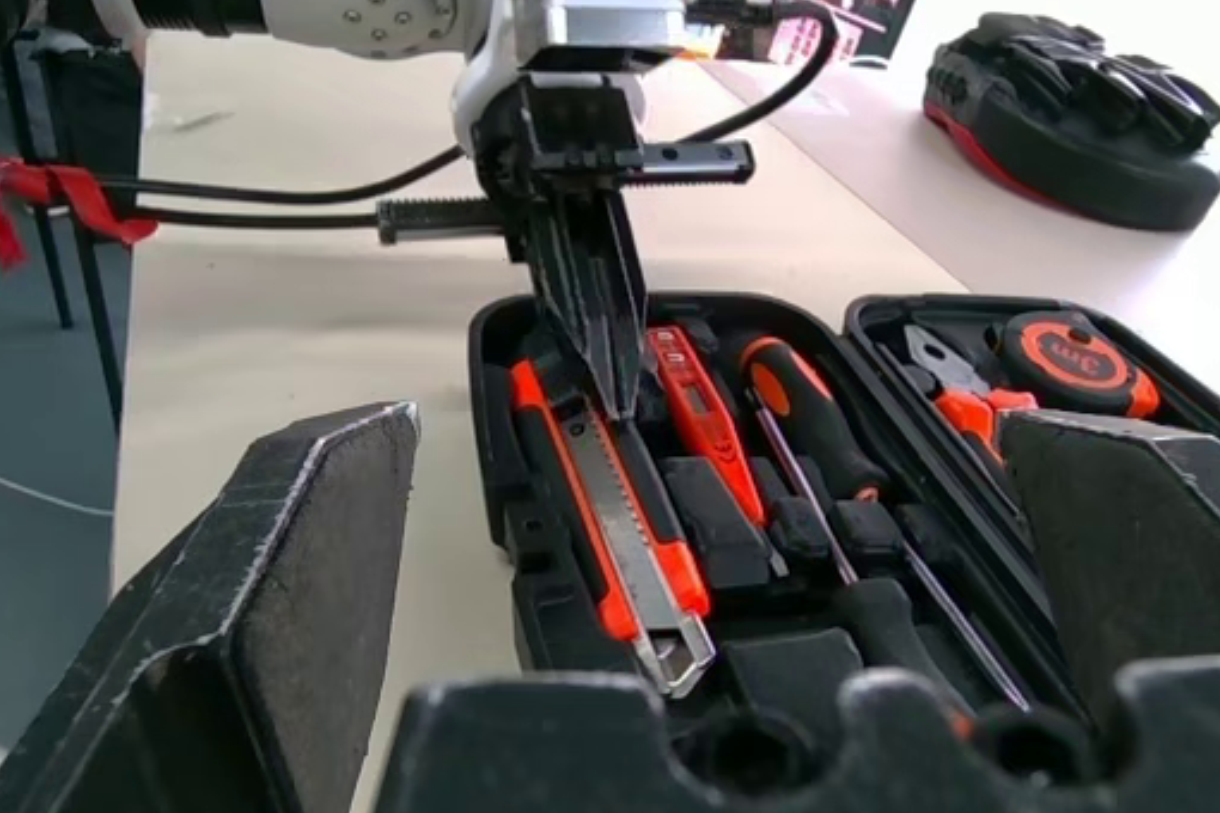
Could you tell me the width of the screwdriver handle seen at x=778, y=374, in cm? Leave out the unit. 1.9
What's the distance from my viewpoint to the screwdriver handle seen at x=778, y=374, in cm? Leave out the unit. 31.9
